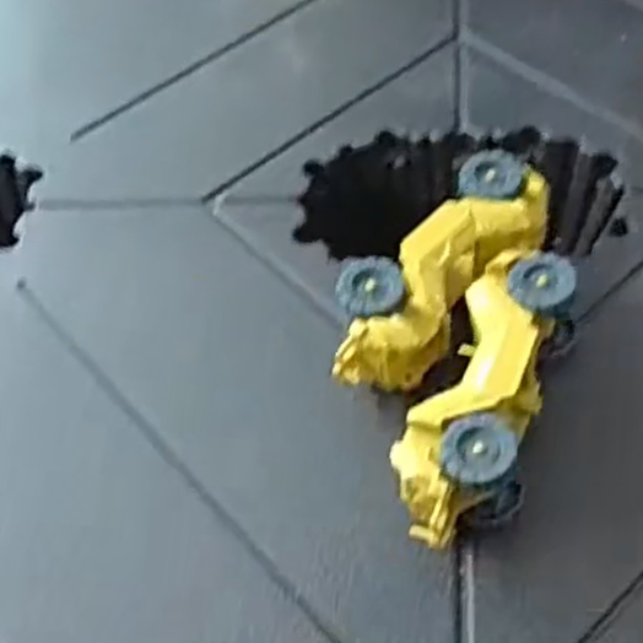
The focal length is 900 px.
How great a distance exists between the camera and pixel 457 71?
692 mm

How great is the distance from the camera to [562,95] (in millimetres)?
664

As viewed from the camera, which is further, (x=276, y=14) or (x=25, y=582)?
(x=276, y=14)

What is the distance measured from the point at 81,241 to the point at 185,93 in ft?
0.495

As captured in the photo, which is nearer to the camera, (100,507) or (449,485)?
(449,485)

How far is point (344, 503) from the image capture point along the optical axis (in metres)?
0.502

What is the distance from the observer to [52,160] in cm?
70.0

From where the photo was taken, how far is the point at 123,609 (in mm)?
487

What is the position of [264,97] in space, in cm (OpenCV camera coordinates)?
(-4.2, -17.0, 69.5)

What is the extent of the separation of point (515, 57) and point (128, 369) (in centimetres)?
37.9

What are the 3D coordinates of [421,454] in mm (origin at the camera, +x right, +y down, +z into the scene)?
(51, 67, 452)

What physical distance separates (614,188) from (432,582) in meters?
0.306

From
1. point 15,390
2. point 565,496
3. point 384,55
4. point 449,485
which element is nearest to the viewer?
point 449,485

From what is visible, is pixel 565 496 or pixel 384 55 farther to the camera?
pixel 384 55

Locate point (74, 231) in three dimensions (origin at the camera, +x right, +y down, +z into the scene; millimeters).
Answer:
(-170, -63, 653)

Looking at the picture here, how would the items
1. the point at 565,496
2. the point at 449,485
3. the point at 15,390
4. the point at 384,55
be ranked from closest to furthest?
1. the point at 449,485
2. the point at 565,496
3. the point at 15,390
4. the point at 384,55

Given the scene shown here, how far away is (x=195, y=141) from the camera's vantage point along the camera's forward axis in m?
0.683

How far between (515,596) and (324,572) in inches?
3.97

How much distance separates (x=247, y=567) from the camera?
0.486 m

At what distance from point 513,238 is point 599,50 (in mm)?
244

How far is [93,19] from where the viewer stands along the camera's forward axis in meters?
0.794

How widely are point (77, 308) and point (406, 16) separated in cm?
35.4

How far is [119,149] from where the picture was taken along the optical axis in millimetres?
693
